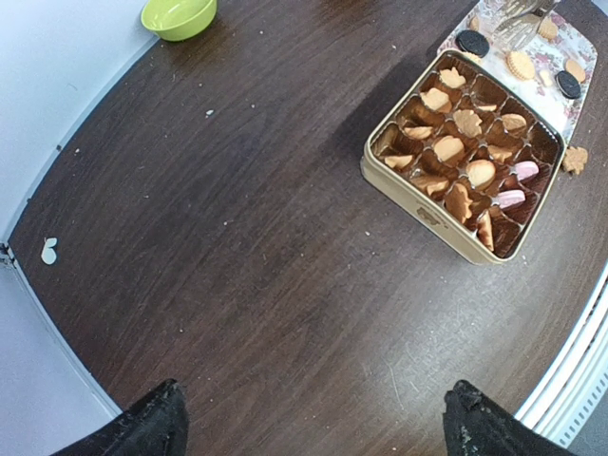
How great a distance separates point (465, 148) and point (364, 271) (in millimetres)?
169

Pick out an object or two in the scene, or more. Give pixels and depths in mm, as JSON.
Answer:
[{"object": "white scrap", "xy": [47, 251], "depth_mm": 341}]

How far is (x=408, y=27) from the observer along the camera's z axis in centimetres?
36.2

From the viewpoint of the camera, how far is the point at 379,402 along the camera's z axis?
30.8 cm

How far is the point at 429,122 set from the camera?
30.6 centimetres

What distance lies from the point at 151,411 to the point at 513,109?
0.402 metres

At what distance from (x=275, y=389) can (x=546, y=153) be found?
40.6 centimetres

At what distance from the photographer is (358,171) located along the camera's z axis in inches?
13.38

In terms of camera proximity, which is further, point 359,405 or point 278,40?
point 278,40

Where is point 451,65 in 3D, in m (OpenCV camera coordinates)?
(0.160, -0.198, 0.307)

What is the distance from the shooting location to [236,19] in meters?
0.377

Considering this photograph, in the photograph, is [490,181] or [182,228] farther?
[182,228]

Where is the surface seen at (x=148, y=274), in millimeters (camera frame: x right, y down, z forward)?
(-190, 42, 337)

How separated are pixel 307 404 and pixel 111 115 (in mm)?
451

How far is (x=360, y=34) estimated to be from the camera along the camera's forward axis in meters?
0.363

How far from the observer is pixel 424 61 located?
1.162 feet

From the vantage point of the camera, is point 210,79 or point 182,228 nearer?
point 182,228

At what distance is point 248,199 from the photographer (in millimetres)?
342
